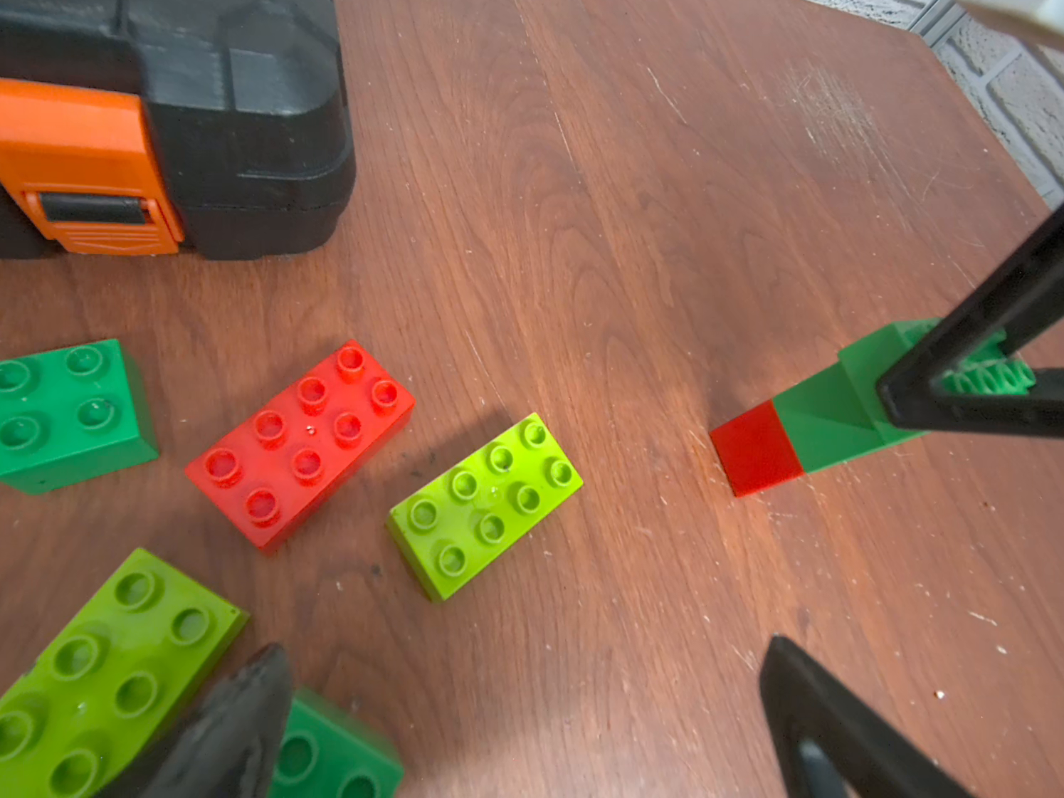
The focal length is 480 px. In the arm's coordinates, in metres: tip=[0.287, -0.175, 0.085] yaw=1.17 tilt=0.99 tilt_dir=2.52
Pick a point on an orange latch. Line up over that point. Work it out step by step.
Orange latch: at (59, 141)
Where the gripper would land: (456, 654)
Offset right in the picture ≈ -0.124 m
Offset up in the picture ≈ 0.109 m
Picture right, in the arm's axes = (cos(yaw), sin(yaw)) = (cos(1.17), sin(1.17)) = (0.390, 0.921)
Picture up, in the arm's axes = (-sin(yaw), cos(yaw)) = (-0.921, 0.390)
Move = offset right * picture right + offset up * picture up = -0.124 * (0.390, 0.921) + 0.109 * (-0.921, 0.390) = (-0.149, -0.072) m
Goal = tip + move = (0.287, -0.175) + (-0.149, -0.072) = (0.138, -0.247) m
Length of the move = sqrt((-0.149)^2 + (-0.072)^2) = 0.165 m
Lined up to begin with (within 0.02 m)? 0.165 >= 0.02, so no
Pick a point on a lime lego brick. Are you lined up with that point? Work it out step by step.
Lime lego brick: at (457, 523)
Where the gripper would land: (456, 654)
Offset right in the picture ≈ -0.006 m
Offset up in the picture ≈ 0.035 m
Picture right, in the arm's axes = (cos(yaw), sin(yaw)) = (cos(1.17), sin(1.17)) = (0.390, 0.921)
Picture up, in the arm's axes = (-sin(yaw), cos(yaw)) = (-0.921, 0.390)
Move = offset right * picture right + offset up * picture up = -0.006 * (0.390, 0.921) + 0.035 * (-0.921, 0.390) = (-0.035, 0.008) m
Goal = tip + move = (0.287, -0.175) + (-0.035, 0.008) = (0.252, -0.167) m
Length of the move = sqrt((-0.035)^2 + 0.008^2) = 0.036 m
Lined up (within 0.02 m)? 0.036 >= 0.02, so no
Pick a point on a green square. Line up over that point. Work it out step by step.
Green square: at (64, 401)
Where the gripper would land: (456, 654)
Offset right in the picture ≈ -0.121 m
Offset up in the picture ≈ 0.060 m
Picture right, in the arm's axes = (cos(yaw), sin(yaw)) = (cos(1.17), sin(1.17)) = (0.390, 0.921)
Picture up, in the arm's axes = (-sin(yaw), cos(yaw)) = (-0.921, 0.390)
Move = offset right * picture right + offset up * picture up = -0.121 * (0.390, 0.921) + 0.060 * (-0.921, 0.390) = (-0.102, -0.088) m
Goal = tip + move = (0.287, -0.175) + (-0.102, -0.088) = (0.185, -0.263) m
Length of the move = sqrt((-0.102)^2 + (-0.088)^2) = 0.135 m
Lined up to begin with (within 0.02 m)? 0.135 >= 0.02, so no
